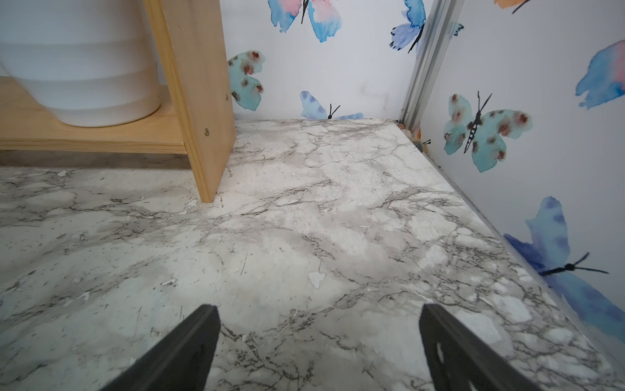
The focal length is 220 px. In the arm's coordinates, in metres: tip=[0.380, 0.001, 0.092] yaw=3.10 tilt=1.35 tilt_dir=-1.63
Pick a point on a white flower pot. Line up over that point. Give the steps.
White flower pot: pixel (75, 46)
Spot straight below the gripper: (306, 376)
Gap right in the picture ≈ -0.186 m
Gap up in the picture ≈ 0.149 m
Picture right, in the arm's axes = (cos(yaw), sin(yaw)) = (cos(3.10), sin(3.10)) = (-0.999, 0.042)
Picture up, in the arm's axes = (-sin(yaw), cos(yaw)) = (-0.042, -0.999)
Move = gap right × picture right + gap up × picture up = -0.186 × (-0.999, 0.042) + 0.149 × (-0.042, -0.999) = (0.180, -0.157) m
Goal = tip + move = (0.380, 0.001) + (0.180, -0.157) = (0.560, -0.156) m
Distance to move = √(0.180² + (-0.157)²) = 0.239 m
Lined up before the move (within 0.02 m)? 0.239 ≥ 0.02, so no
